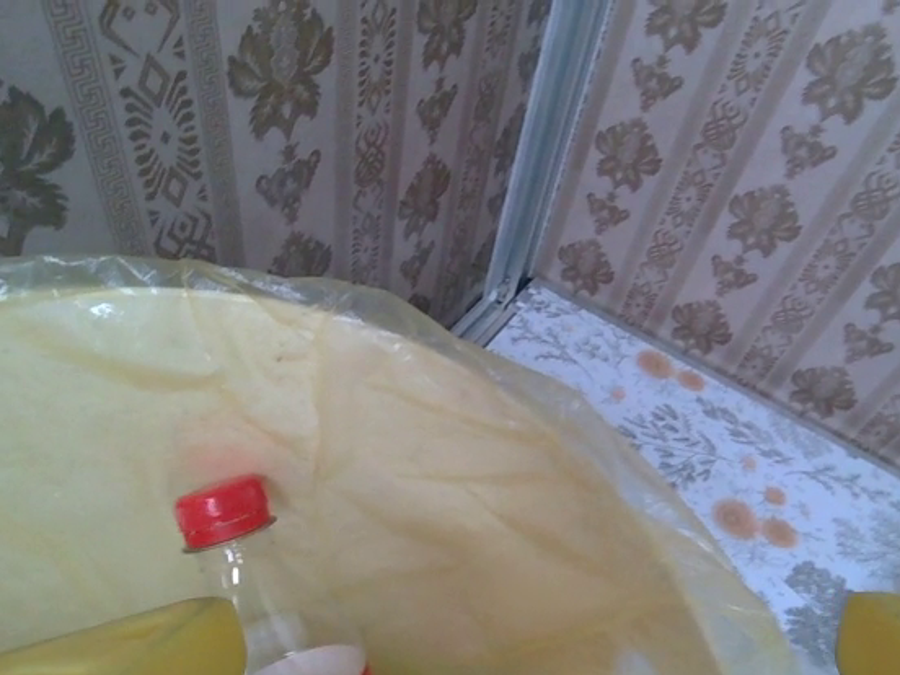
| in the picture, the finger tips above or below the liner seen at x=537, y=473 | below |
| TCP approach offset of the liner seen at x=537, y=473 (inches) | 3 |
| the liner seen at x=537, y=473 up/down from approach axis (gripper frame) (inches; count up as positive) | -1 |
